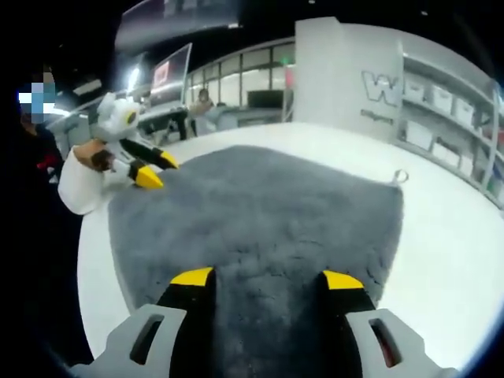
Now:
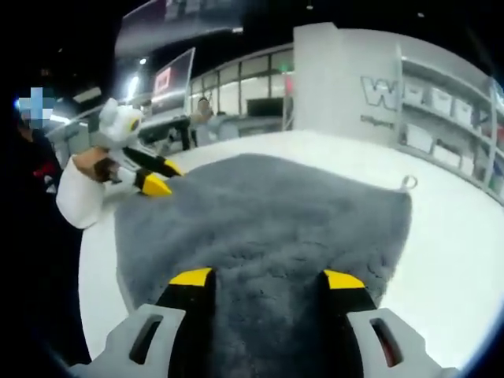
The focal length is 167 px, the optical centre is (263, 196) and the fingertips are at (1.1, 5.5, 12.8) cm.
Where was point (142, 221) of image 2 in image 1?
[136, 213]
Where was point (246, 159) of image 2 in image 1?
[240, 151]
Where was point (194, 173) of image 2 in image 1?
[189, 165]
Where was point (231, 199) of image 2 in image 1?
[225, 192]
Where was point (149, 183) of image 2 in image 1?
[142, 175]
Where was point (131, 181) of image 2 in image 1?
[125, 173]
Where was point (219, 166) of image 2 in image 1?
[213, 158]
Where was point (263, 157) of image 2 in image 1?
[257, 149]
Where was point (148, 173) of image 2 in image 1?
[142, 166]
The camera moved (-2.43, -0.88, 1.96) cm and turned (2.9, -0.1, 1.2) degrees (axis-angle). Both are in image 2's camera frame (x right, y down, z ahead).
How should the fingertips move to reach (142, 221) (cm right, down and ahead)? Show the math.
Match in image 1: (136, 213)
Lens distortion: too large to triangulate
Depth by eye ≈ 16.7 cm
Right of the camera ≈ -15.1 cm
Down from the camera ≈ 3.1 cm
From the fingertips = (right, down, depth) − fingertips = (-15.1, 3.1, 16.7) − (1.1, 5.5, 12.8) = (-16.2, -2.4, 3.9) cm
Would closing now pinch that exact spot? no
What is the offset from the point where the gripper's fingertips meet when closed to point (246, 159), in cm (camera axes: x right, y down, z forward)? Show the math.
Match in image 1: (240, 151)
Lens distortion: small
With the camera's turn undone = (240, 151) rotated by (-2.9, 0.1, -1.2) degrees = (240, 160)
Shift in x = 240 − 246 = -6 px, too small to triangulate
Depth by eye ≈ 34.6 cm
Right of the camera ≈ -3.4 cm
Down from the camera ≈ -7.8 cm
From the fingertips = (right, down, depth) − fingertips = (-3.4, -7.8, 34.6) − (1.1, 5.5, 12.8) = (-4.5, -13.3, 21.8) cm
Would closing now pinch that exact spot? no
